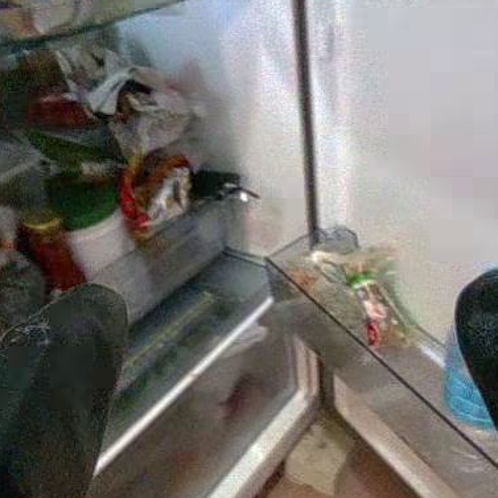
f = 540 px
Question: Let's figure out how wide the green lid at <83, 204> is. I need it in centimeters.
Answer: I'd estimate 7.7cm.

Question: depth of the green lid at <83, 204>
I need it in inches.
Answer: It's 25.5in away.

